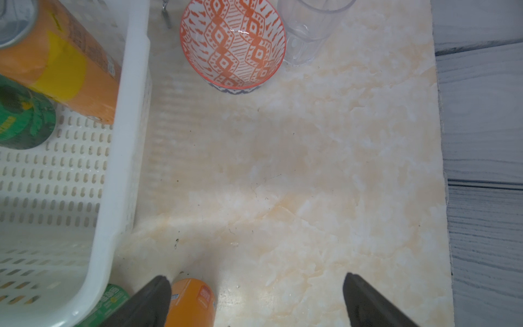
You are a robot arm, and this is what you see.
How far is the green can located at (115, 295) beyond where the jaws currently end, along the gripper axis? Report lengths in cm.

approximately 5.5 centimetres

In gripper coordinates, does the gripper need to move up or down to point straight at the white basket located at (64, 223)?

down

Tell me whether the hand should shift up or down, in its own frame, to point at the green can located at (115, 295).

down

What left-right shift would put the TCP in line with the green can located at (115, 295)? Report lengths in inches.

6.0 inches left

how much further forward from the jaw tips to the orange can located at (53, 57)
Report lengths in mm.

approximately 83 millimetres

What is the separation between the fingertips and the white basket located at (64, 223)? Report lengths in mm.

approximately 249 millimetres

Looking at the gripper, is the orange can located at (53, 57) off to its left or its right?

left

